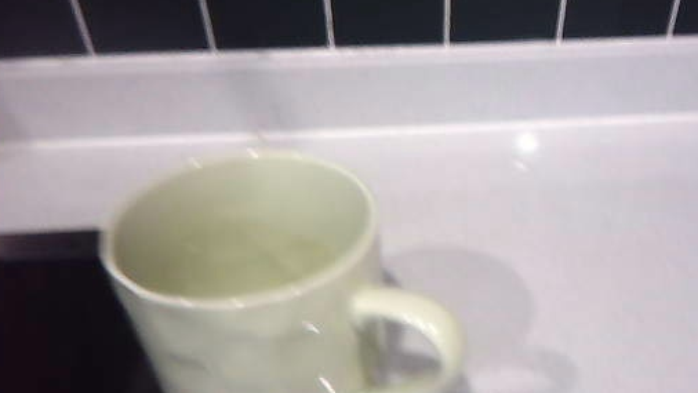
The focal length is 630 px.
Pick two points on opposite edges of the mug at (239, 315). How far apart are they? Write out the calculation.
Actual size ≈ 8.3 cm
Edges: (150, 358), (378, 249)
Size in pixels = √((378 − 150)² + (358 − 249)²) = 253 px
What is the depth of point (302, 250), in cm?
26.2
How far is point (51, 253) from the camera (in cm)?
33.4
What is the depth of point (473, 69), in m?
0.42
